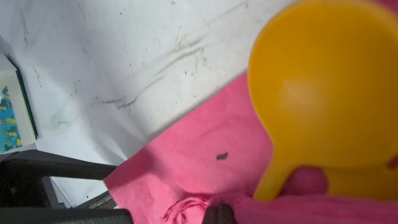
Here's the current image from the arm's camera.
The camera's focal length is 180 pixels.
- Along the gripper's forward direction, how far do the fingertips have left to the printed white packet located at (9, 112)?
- 21.2 centimeters.
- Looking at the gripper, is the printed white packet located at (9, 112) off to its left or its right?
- Left.
